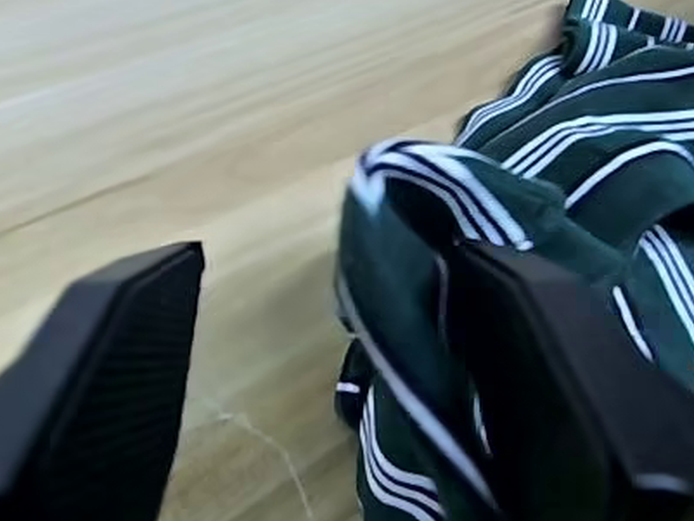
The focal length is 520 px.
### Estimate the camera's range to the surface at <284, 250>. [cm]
17.0cm

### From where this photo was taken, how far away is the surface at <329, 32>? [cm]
22.3cm

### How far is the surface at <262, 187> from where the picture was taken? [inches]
7.1in

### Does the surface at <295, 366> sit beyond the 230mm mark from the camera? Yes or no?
no

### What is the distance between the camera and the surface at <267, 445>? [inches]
5.5in

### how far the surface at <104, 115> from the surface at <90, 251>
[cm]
5.8cm

